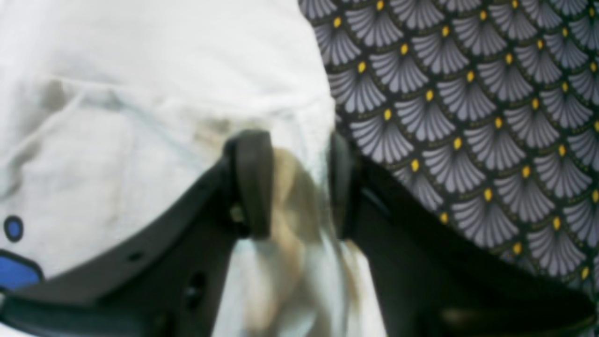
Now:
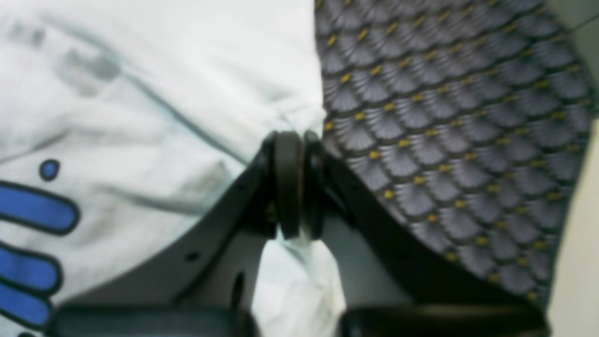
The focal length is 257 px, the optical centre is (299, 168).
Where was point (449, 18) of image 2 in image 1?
out of view
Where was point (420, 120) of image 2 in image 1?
[479, 107]
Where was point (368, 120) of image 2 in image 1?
[401, 119]
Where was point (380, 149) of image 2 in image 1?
[423, 156]
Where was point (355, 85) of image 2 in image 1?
[377, 73]
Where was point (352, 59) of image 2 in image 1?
[370, 38]
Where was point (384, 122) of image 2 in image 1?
[424, 119]
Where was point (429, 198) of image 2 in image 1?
[502, 218]
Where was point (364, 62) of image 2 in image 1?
[387, 40]
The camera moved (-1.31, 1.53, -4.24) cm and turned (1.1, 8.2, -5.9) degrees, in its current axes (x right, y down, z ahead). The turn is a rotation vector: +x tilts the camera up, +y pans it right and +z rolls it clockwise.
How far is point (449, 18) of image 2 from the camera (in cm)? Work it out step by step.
In image 1: out of view, so can't triangulate
Depth: about 21.1 cm
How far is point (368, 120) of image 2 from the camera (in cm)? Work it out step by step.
In image 1: (401, 119)
Lens distortion: small
With the camera's turn undone = (401, 119) rotated by (-1.1, -8.2, 5.9) degrees = (364, 135)
Shift in y = 135 - 120 = 15 px
Pixels from centre = 135 - 168 = -33 px
Depth = (focal length * move down - pixels from centre * move ahead) / shift = (257 * 1.53 - (-33) * (-4.24)) / 15 = (393.21 - 139.92) / 15 = 253.29 / 15 = 16.9 cm
